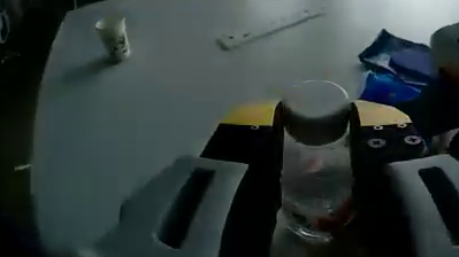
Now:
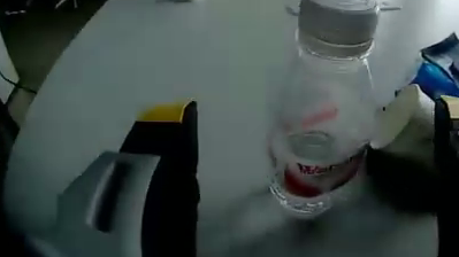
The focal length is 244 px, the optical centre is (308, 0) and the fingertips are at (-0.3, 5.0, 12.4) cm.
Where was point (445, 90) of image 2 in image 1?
[396, 91]
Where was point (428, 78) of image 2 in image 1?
[377, 85]
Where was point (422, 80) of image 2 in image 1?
[372, 89]
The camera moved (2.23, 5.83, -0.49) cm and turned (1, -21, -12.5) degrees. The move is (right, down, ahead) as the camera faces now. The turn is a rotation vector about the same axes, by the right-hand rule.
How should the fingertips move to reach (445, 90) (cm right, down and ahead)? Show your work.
Same point in image 1: (396, 91)
Lens distortion: noticeable, but triangulation still works here
Without the rotation = (396, 91) rotated by (-1, 21, 12.5) degrees = (489, 149)
Disparity in y = 149 - 90 = 59 px
Pixels from centre = 149 - 0 = 149 px
Depth = (focal length * move down - pixels from centre * move ahead) / disparity = (244 * 5.83 - 149 * (-0.49)) / 59 = (1422.52 - (-73.01)) / 59 = 1495.53 / 59 = 25.3 cm
Right of the camera ~ 17.0 cm
Down from the camera ~ 11.2 cm
Offset = (right, down, depth) - fingertips = (17.0, 11.2, 25.3) - (-0.3, 5.0, 12.4) = (17.3, 6.2, 12.9) cm
Would closing now pinch that exact spot? no
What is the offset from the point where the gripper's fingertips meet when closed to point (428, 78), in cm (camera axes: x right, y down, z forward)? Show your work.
Same point in image 1: (377, 85)
Lens distortion: noticeable, but triangulation still works here
Without the rotation = (377, 85) rotated by (-1, 21, 12.5) degrees = (464, 132)
Disparity in y = 132 - 78 = 54 px
Pixels from centre = 132 - 0 = 132 px
Depth = (focal length * move down - pixels from centre * move ahead) / disparity = (244 * 5.83 - 132 * (-0.49)) / 54 = (1422.52 - (-64.68)) / 54 = 1487.2 / 54 = 27.5 cm
Right of the camera ~ 15.4 cm
Down from the camera ~ 10.1 cm
Offset = (right, down, depth) - fingertips = (15.4, 10.1, 27.5) - (-0.3, 5.0, 12.4) = (15.7, 5.1, 15.1) cm
Would closing now pinch that exact spot? no
